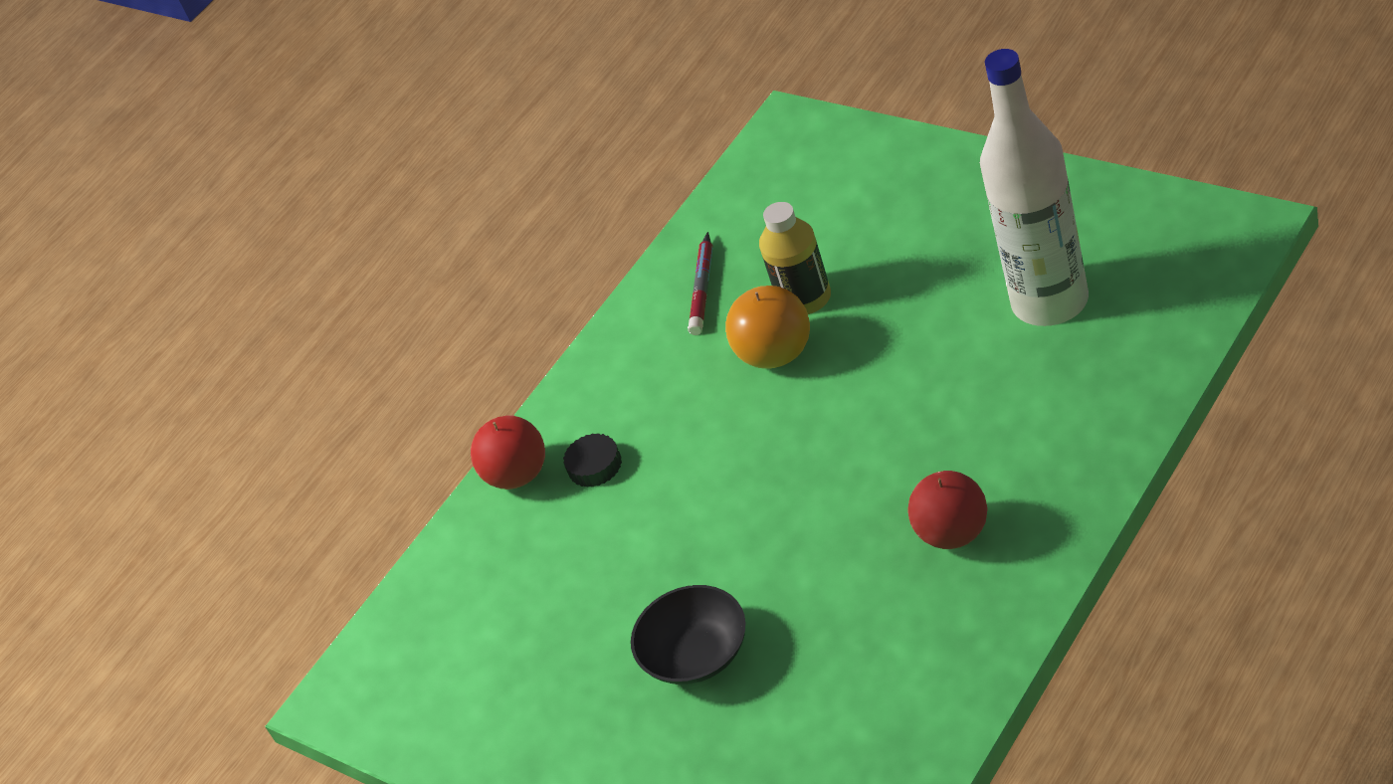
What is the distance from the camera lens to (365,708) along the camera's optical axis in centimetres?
205.7

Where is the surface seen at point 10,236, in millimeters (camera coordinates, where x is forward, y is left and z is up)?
(4072, 1243, 282)

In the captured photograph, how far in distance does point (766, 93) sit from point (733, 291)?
5.067 feet

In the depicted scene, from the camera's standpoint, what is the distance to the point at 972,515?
197.0 cm

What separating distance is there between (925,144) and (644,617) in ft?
2.184

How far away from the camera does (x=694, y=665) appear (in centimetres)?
199.0

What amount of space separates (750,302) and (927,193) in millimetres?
271

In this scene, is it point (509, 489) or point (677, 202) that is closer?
point (509, 489)

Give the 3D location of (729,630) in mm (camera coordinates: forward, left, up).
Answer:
(2001, -30, -212)

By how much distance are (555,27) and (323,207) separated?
55.2 centimetres

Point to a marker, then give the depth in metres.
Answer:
(700,287), 2.306 metres

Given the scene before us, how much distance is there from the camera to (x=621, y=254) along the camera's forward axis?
11.859ft

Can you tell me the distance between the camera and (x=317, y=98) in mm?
4119

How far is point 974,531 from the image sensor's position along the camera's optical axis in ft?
6.492

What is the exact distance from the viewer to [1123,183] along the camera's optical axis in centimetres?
227.2

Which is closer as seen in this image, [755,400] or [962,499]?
[962,499]

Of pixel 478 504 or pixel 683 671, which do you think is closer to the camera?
pixel 683 671

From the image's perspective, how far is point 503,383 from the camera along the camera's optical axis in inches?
136.99

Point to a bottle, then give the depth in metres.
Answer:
(1030, 204), 2.051 metres
